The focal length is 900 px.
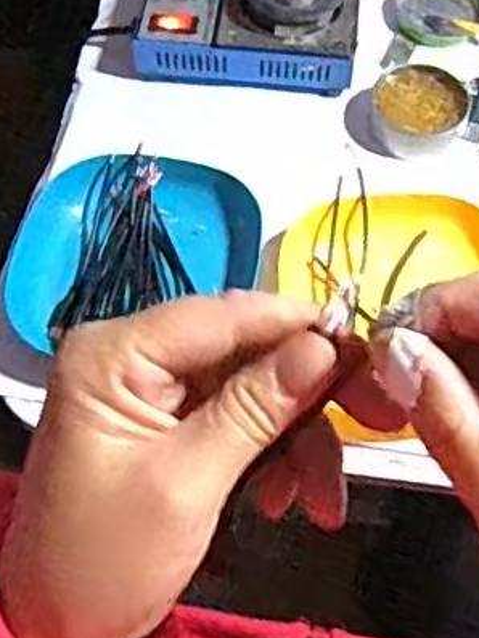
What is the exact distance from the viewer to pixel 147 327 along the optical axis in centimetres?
25.6

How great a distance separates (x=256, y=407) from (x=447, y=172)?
36.9 cm

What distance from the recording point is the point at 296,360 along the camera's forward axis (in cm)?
25.4

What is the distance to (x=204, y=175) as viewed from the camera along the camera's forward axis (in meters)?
0.552

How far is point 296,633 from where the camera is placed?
1.618 ft

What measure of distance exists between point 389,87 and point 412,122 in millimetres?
29

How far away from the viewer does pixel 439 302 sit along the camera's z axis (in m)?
0.236

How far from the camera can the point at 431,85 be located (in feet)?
1.926

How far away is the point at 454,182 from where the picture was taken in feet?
1.893

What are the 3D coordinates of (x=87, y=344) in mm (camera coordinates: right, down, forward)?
(-42, 6, 255)

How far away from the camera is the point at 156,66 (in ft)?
1.951

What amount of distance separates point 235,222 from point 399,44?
0.203 m

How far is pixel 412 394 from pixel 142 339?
7.5 cm

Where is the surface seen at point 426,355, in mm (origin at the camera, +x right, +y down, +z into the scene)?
(49, 9, 235)

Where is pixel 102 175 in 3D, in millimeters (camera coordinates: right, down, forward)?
(-85, -89, 553)

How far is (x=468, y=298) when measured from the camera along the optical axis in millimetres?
233
